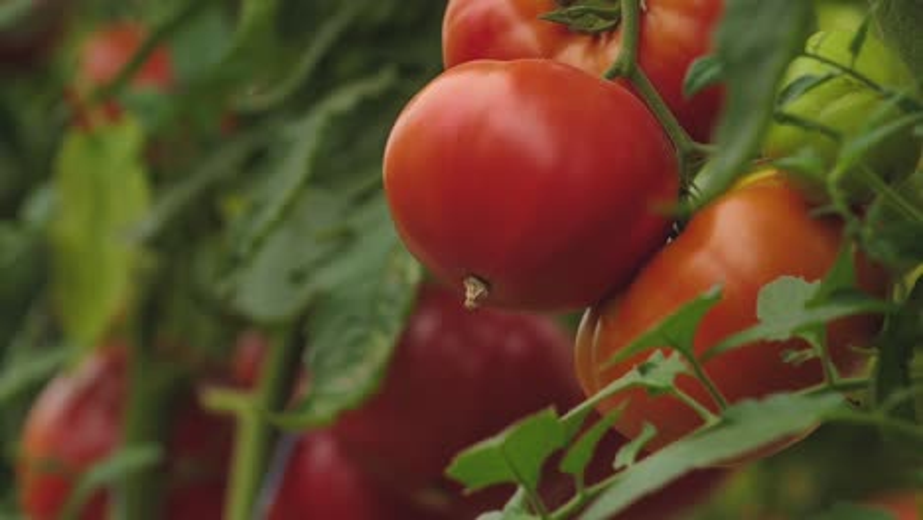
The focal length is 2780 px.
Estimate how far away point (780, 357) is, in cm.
67.1
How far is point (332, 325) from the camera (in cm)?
89.7
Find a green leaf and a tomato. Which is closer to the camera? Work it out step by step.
Green leaf: pixel (97, 225), depth ≈ 115.2 cm
Tomato: pixel (740, 270), depth ≈ 66.9 cm
Depths: 66.9 < 115.2
Closer: tomato
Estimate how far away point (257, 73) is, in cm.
106.4
